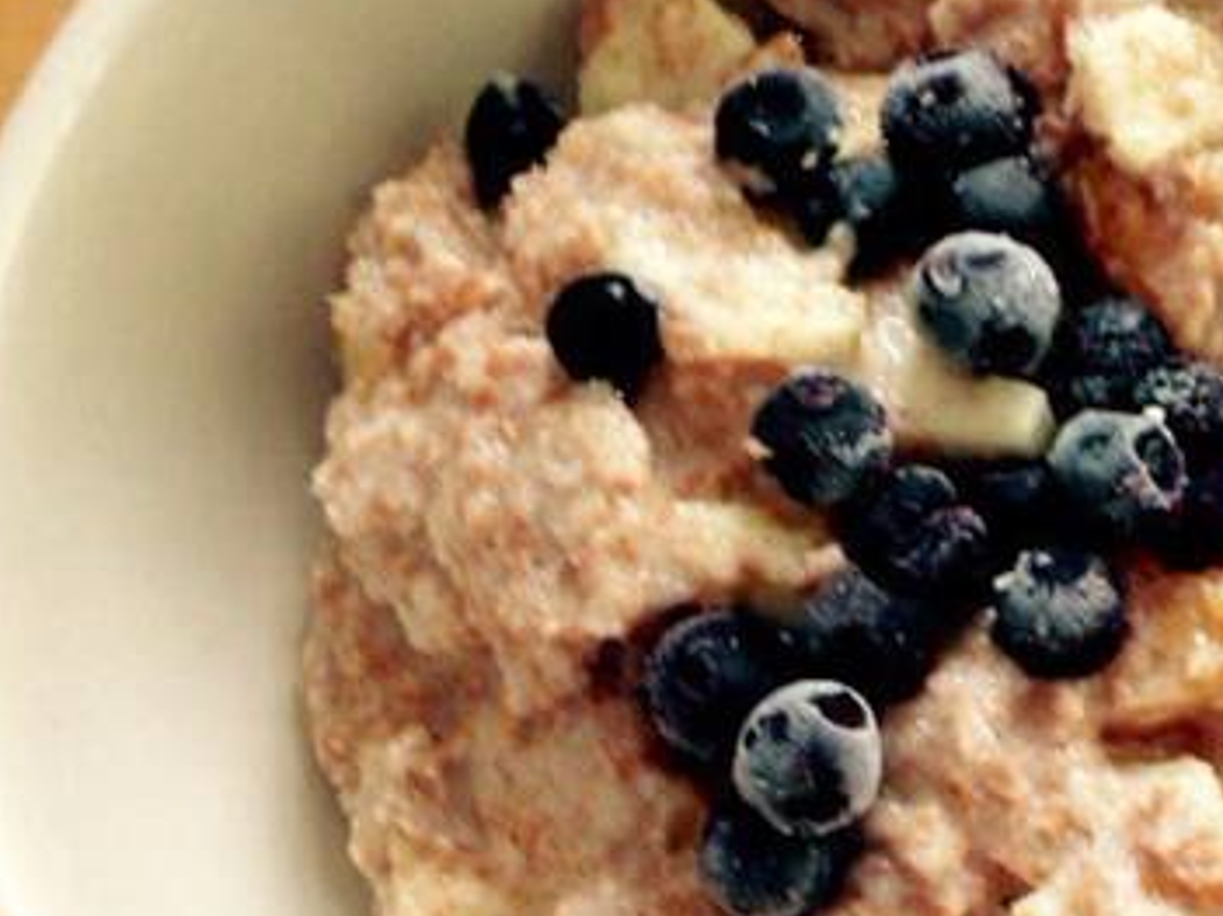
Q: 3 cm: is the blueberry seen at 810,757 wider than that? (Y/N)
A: N
